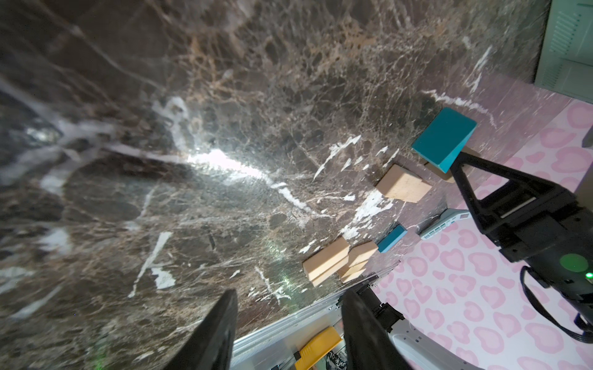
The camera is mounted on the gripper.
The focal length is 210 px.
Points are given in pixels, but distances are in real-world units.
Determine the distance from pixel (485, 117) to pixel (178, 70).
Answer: about 340 mm
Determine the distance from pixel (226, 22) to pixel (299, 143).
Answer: about 64 mm
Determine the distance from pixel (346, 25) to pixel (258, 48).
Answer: about 41 mm
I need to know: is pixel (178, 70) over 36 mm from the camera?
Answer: yes
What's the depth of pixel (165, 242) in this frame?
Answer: about 114 mm
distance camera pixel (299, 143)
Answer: about 119 mm
